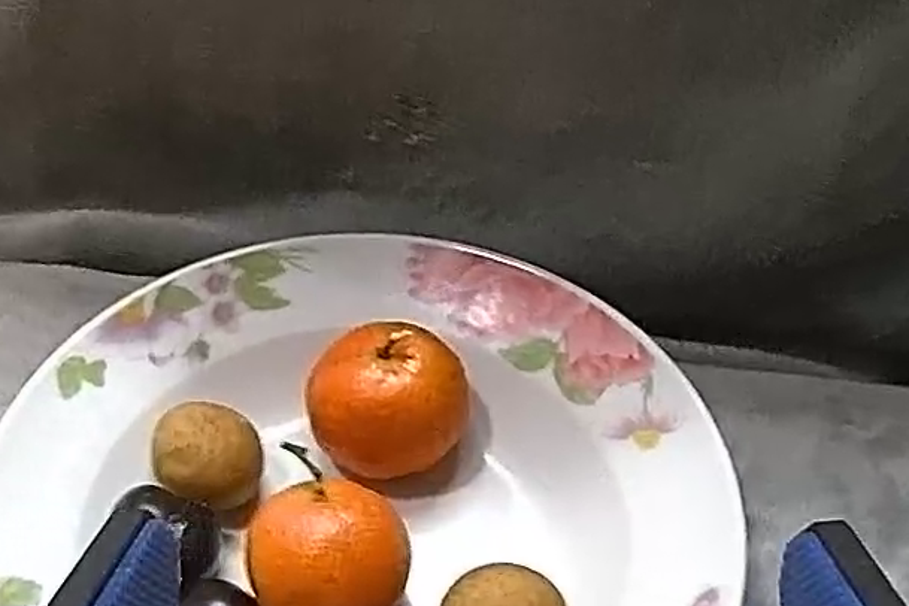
> Would you mind estimating how wide the large orange near x=387, y=388 is? Round it.
4 centimetres
> In three-dimensional space, how far apart are the floral plate near x=585, y=470 and the large orange near x=387, y=388? Round it.
5 centimetres
